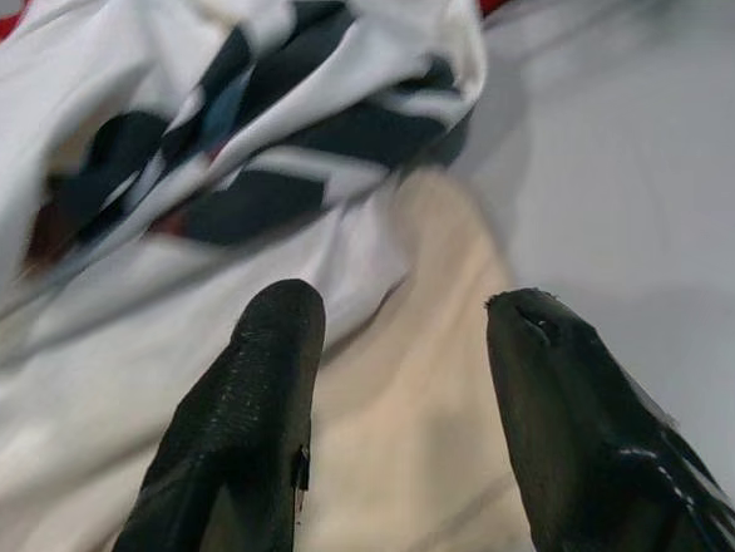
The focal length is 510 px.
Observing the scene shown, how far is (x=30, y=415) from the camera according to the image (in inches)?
7.04

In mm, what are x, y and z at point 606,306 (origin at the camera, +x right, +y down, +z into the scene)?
(83, 11, 178)

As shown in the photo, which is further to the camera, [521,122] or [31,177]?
[521,122]

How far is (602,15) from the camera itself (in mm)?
228

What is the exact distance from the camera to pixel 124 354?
0.18 metres

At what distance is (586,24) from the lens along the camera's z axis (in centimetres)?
22.9

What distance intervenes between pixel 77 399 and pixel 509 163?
0.613 ft

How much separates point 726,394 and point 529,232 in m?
0.08

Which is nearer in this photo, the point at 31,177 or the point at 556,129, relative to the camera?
the point at 31,177

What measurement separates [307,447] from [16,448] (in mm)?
149

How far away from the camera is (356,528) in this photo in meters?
0.17

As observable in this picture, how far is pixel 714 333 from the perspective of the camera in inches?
6.41

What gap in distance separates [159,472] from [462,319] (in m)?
0.14

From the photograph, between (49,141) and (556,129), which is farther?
(556,129)

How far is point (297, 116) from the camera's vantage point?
0.18m

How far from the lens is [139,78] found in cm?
17.6

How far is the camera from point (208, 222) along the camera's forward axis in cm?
18.0

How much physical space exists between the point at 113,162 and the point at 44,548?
0.13 metres

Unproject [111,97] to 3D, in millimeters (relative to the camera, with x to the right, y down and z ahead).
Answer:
(-86, -60, 170)

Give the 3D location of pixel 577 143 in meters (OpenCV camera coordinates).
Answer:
(0.085, -0.054, 0.207)

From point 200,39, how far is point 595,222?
0.549 ft
